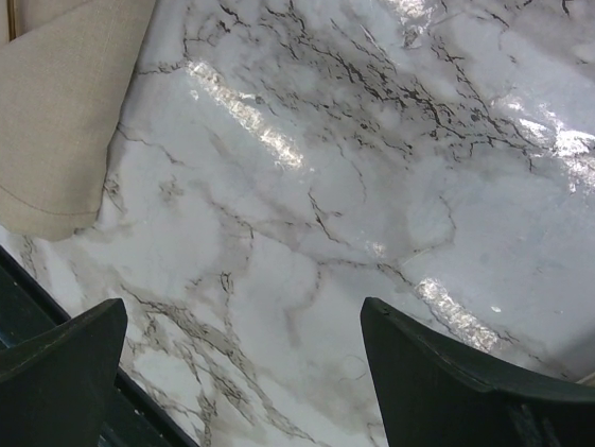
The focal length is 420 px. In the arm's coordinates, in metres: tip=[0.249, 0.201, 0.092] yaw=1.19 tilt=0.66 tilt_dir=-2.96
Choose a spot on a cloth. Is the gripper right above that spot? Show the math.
Cloth: at (54, 87)
Where the gripper would land: (303, 246)
Gap right in the image ≈ -0.122 m
Gap up in the image ≈ 0.081 m
Image right, in the arm's axes = (cos(yaw), sin(yaw)) = (cos(1.19), sin(1.19)) = (0.372, 0.928)
Image up, in the arm's axes = (-sin(yaw), cos(yaw)) = (-0.928, 0.372)
Move = gap right × image right + gap up × image up = -0.122 × (0.372, 0.928) + 0.081 × (-0.928, 0.372) = (-0.121, -0.083) m
New position = tip + move = (0.249, 0.201) + (-0.121, -0.083) = (0.128, 0.118) m
Distance to move = √((-0.121)² + (-0.083)²) = 0.147 m
Lined up (within 0.02 m)? 0.147 ≥ 0.02, so no
